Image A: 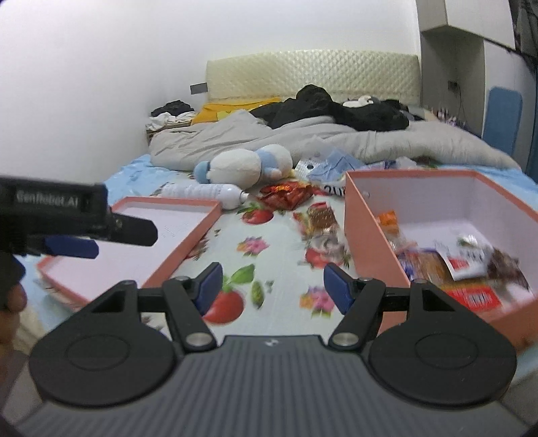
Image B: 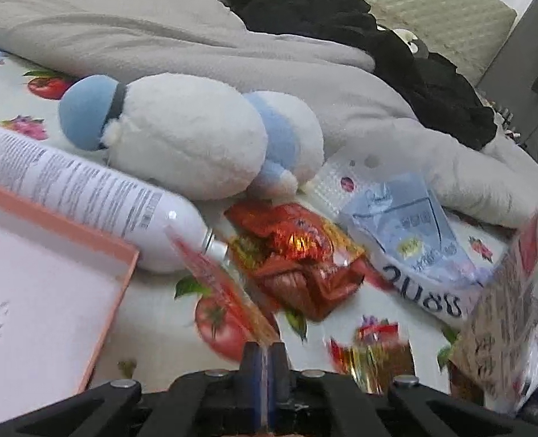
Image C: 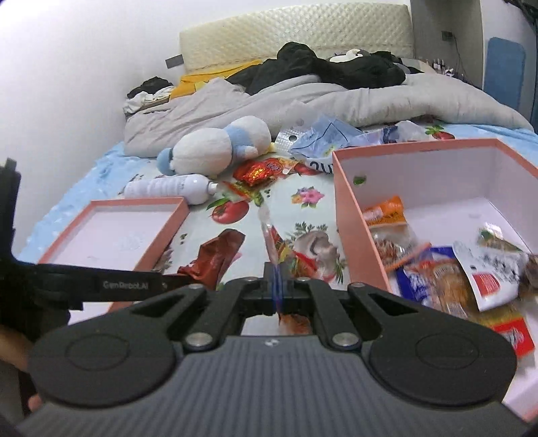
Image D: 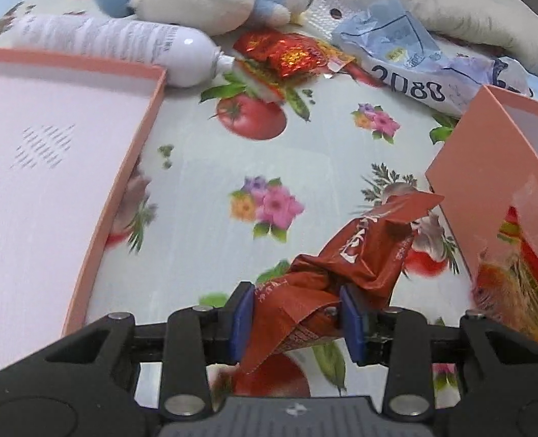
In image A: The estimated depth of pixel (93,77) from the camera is 117.5 cm.
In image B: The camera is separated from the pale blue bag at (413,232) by 48.7 cm.
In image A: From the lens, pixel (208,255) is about 43.8 cm away.
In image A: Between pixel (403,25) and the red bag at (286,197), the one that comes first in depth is the red bag at (286,197).
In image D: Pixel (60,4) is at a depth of 41.0 cm.
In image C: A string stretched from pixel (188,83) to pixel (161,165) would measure 141.8 cm.
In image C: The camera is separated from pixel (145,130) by 86.5 cm.
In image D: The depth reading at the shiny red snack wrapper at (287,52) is 39.3 cm.
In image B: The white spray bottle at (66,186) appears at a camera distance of 27.3 cm.
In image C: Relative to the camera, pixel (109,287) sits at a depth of 12.2 cm.
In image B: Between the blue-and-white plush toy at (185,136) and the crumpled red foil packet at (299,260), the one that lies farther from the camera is the crumpled red foil packet.
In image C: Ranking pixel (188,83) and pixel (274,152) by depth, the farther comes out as pixel (188,83).
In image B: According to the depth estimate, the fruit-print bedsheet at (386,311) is 40.0 cm from the camera.
